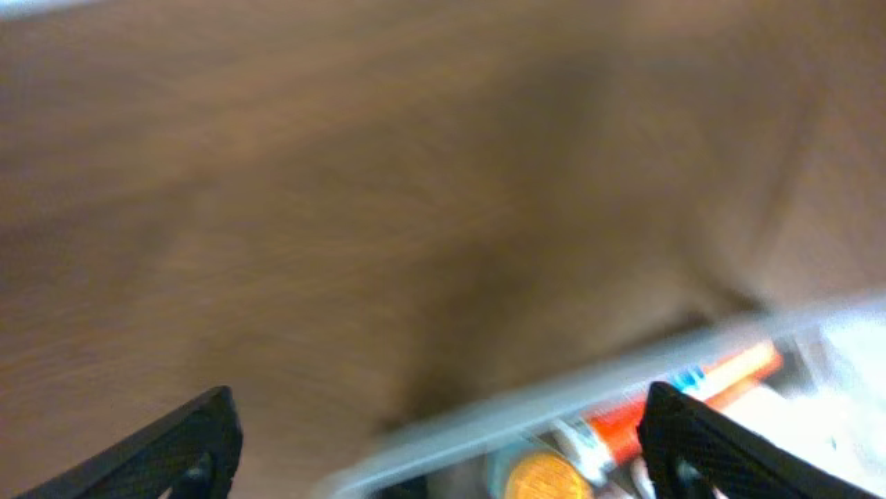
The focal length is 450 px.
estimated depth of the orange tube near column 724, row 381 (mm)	263
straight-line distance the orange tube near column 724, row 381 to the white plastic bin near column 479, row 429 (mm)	148
